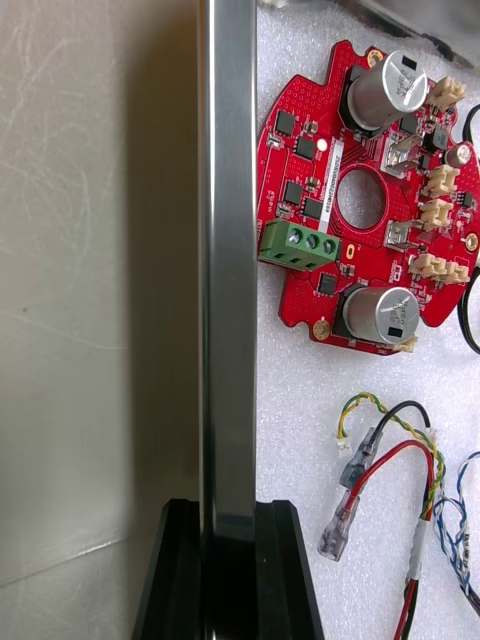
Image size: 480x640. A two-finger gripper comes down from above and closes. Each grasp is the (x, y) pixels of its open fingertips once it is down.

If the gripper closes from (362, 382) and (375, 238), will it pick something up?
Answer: Yes

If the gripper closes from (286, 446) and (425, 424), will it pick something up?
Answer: No

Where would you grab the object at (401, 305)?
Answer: [[358, 370], [383, 253]]

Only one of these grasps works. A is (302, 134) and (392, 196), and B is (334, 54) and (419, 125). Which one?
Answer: B

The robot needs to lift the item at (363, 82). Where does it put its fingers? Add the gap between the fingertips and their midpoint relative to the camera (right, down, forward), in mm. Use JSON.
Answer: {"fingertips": [[355, 29], [396, 160]], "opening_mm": 41, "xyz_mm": [46, -70, 124]}

